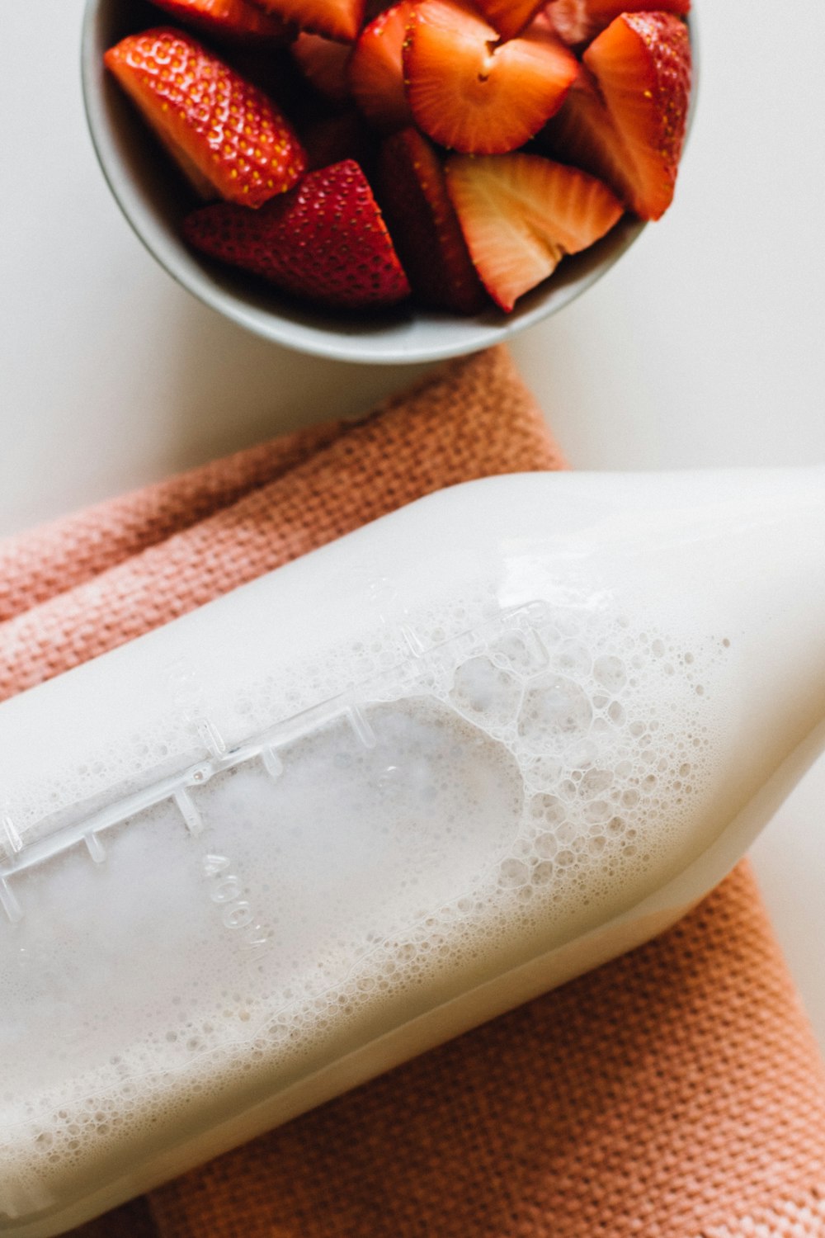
How far into the scene is the red strawberry near [309, 242], counting from the camera?
=> 25.5 centimeters
Please compute the straight-line distance between the red strawberry near [309, 242] and the spot at [789, 509].
=> 8.4 centimeters
What's the depth of the spot at [333, 574] in this frame?
=> 25.7 centimeters
Depth reading at the spot at [482, 228]?
=> 25.9 centimeters
What depth would a depth sensor at the camera report for the spot at [139, 332]?
=> 29.1 centimeters
